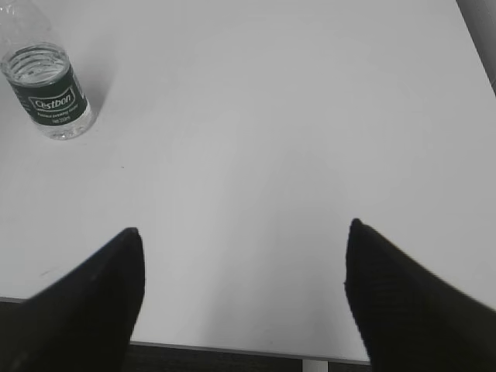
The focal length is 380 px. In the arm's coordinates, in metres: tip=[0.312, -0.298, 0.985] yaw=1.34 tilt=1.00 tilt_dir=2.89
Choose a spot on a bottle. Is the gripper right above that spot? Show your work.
Bottle: at (35, 65)
Going straight down, the gripper lands at: (233, 351)
Gap right in the image ≈ -0.181 m
Gap up in the image ≈ 0.225 m
Image right, in the arm's axes = (cos(yaw), sin(yaw)) = (cos(1.34), sin(1.34)) = (0.229, 0.973)
Image up, in the arm's axes = (-sin(yaw), cos(yaw)) = (-0.973, 0.229)
Move = gap right × image right + gap up × image up = -0.181 × (0.229, 0.973) + 0.225 × (-0.973, 0.229) = (-0.260, -0.125) m
New position = tip + move = (0.312, -0.298) + (-0.260, -0.125) = (0.052, -0.423) m
Length of the move = √((-0.260)² + (-0.125)²) = 0.288 m
Lined up (within 0.02 m)? 0.288 ≥ 0.02, so no
